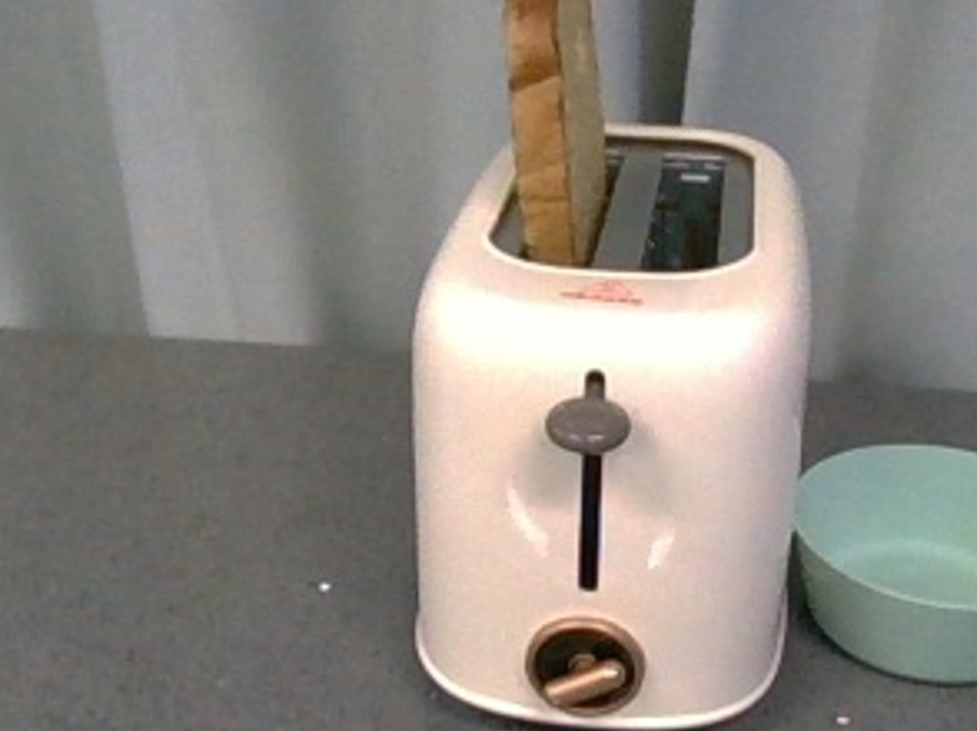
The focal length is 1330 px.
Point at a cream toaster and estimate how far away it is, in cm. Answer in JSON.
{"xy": [606, 413], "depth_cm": 36.7}
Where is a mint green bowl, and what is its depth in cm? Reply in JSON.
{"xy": [945, 556], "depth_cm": 57.0}
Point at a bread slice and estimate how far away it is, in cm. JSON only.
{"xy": [553, 81], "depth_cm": 41.1}
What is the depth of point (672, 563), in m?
0.41
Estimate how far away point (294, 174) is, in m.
0.70
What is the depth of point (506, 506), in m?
0.41
